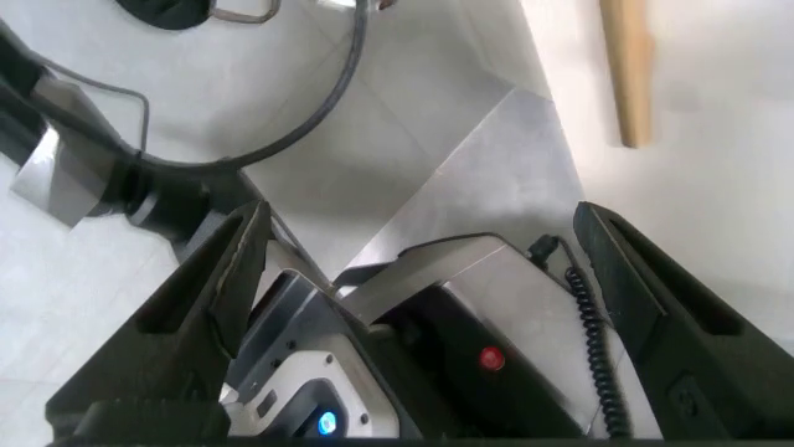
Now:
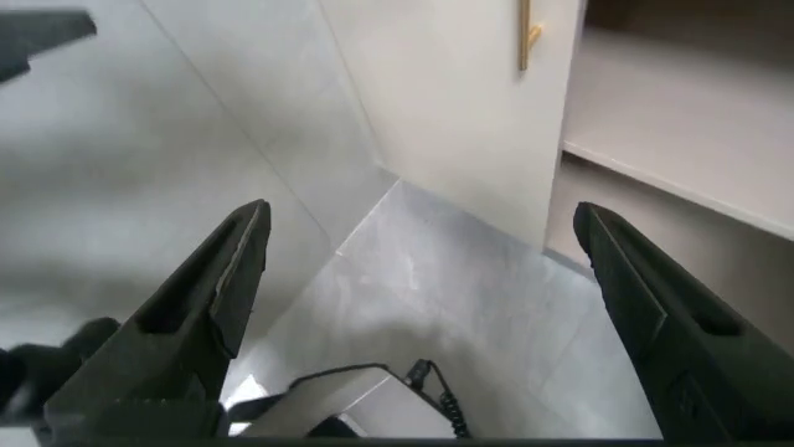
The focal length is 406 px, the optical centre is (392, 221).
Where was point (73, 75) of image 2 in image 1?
out of view
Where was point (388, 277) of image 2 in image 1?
[490, 198]
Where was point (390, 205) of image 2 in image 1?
[499, 119]
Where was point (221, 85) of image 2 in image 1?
out of view
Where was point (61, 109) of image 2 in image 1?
out of view
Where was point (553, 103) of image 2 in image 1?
out of view
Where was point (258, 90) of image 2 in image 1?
out of view
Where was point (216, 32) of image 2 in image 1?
out of view
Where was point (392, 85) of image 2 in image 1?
out of view
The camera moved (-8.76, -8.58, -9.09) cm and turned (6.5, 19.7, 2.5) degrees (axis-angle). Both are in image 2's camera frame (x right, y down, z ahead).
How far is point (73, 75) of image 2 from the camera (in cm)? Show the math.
Match in image 1: out of view, so can't triangulate
Depth by eye ≈ 49.7 cm
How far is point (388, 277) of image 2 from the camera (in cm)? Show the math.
Match in image 1: (490, 198)
Lens distortion: small
Corrected for the turn = (490, 198) rotated by (-6.5, -19.7, -2.5) degrees = (348, 243)
Shift in x = 348 - 388 = -40 px
Pixels from centre = 348 - 392 = -44 px
Depth = (focal length × move right - pixels from centre × move ahead) / shift = (406 × (-8.76) - (-44) × (-9.09)) / (-40) = (-3556.56 - 399.96) / (-40) = -3956.52 / (-40) = 98.9 cm
